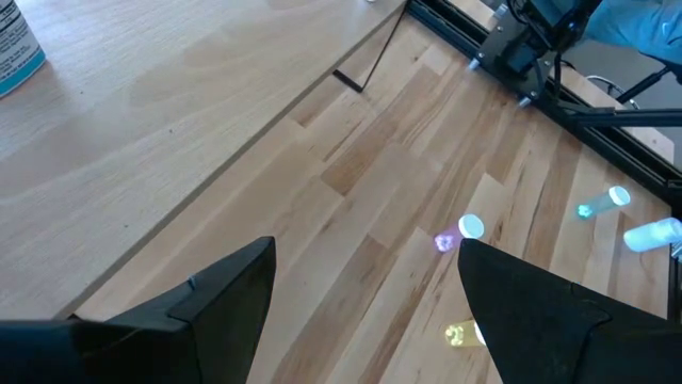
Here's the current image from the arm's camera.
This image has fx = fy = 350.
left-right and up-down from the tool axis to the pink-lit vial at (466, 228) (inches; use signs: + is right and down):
4.6, 3.9
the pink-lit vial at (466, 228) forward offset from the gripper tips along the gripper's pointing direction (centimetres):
22.7
